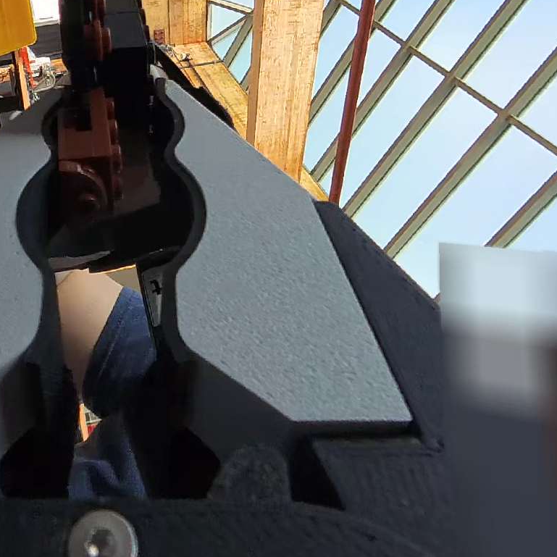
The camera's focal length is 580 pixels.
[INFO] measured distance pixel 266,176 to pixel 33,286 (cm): 4.4
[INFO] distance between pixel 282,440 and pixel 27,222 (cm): 4.9
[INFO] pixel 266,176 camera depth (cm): 10.2
